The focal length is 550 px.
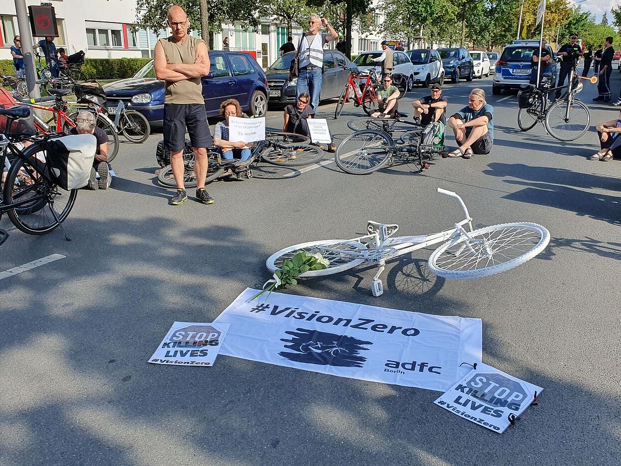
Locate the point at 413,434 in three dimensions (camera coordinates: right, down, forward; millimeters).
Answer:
(509, 993, 2725)

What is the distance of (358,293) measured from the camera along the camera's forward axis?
4302mm

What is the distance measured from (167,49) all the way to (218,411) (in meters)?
4.55

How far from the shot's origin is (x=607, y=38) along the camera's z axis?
18.1m

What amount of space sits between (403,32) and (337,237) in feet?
152

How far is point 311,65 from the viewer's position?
10588 mm

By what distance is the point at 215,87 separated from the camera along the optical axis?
41.6ft

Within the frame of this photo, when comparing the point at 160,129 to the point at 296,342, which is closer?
the point at 296,342

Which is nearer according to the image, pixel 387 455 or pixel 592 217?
pixel 387 455

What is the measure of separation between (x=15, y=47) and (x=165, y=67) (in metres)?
22.2

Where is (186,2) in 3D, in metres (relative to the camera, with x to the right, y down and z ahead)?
(-5.75, -10.72, 25.91)

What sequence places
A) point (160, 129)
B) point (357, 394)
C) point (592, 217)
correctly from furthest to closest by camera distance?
point (160, 129) > point (592, 217) > point (357, 394)

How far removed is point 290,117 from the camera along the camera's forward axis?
9.28 meters

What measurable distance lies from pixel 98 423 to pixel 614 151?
368 inches

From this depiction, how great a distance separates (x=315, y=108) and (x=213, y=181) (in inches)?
172

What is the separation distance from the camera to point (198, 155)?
6569 mm

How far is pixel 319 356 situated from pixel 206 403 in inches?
30.2

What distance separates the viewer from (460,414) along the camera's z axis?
285cm

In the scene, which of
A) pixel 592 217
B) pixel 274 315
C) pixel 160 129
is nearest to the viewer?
pixel 274 315

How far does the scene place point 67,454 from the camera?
2.60 m

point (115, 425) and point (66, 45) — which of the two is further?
point (66, 45)

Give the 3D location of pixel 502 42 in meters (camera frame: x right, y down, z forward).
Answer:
(26.27, -26.10, 75.33)

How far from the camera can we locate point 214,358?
3371mm
